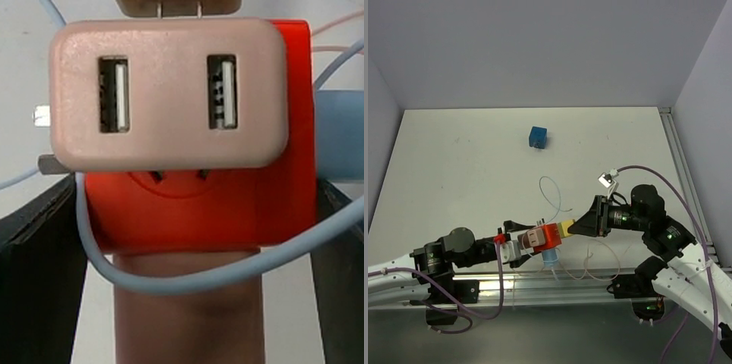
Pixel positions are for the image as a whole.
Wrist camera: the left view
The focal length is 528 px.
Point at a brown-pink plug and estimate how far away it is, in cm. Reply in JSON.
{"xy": [190, 339], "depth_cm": 13.6}
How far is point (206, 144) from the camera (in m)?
0.087
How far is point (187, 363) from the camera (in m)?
0.136
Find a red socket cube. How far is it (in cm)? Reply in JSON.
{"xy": [201, 191], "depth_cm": 12.6}
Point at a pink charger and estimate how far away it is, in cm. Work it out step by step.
Position in the image: (165, 94)
Opposite edges: (50, 97), (287, 92)
Apparent size = √((287 − 50)² + (97 − 92)²) = 237 px
Real size ≈ 4.0 cm
Distance from the camera = focal length × real size ÷ apparent size = 528 × 4.0 ÷ 237 = 8.9 cm
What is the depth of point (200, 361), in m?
0.136
